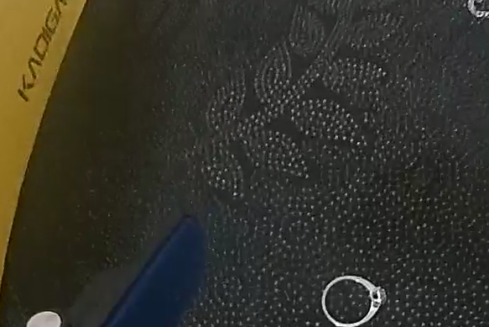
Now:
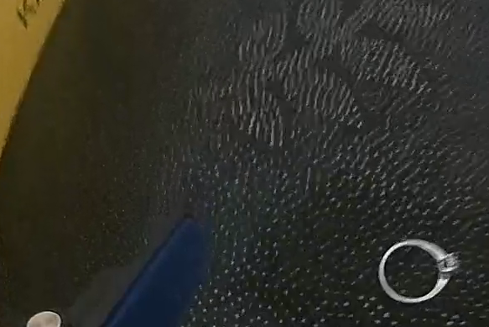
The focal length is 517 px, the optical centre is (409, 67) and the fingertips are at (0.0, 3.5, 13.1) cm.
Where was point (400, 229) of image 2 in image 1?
[339, 266]
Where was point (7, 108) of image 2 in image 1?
[16, 172]
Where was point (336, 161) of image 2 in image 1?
[287, 209]
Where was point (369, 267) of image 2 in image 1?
[314, 298]
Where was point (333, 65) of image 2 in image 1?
[284, 124]
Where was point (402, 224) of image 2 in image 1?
[341, 262]
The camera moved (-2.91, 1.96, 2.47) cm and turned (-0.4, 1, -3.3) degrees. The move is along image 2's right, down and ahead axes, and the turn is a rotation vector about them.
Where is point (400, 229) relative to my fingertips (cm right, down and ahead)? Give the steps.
In image 1: (339, 266)
Lens distortion: significant, but it mostly cancels in the depth
With the camera's turn undone = (339, 266) rotated by (0.4, -1, 3.3) degrees = (319, 258)
Disparity in x = 319 − 400 = -81 px
Pixels from centre = 319 − 409 = -90 px
Depth = (focal length × move right − pixels from centre × move ahead) / disparity = (517 × (-2.91) − (-90) × 2.47) / (-81) = (-1504.47 − (-222.3)) / (-81) = -1282.17 / (-81) = 15.8 cm
Right of the camera ≈ -0.3 cm
Down from the camera ≈ 5.1 cm
From the fingertips = (right, down, depth) − fingertips = (-0.3, 5.1, 15.8) − (0.0, 3.5, 13.1) = (-0.3, 1.6, 2.7) cm
Is that point where the fingertips would close? no
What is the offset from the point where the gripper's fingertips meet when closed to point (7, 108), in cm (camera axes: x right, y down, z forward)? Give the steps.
In image 1: (16, 172)
Lens distortion: too large to triangulate
Depth by eye ≈ 15.3 cm
Right of the camera ≈ -15.4 cm
Down from the camera ≈ 1.5 cm
From the fingertips = (right, down, depth) − fingertips = (-15.4, 1.5, 15.3) − (0.0, 3.5, 13.1) = (-15.4, -2.0, 2.2) cm
Is that point where the fingertips would close? no
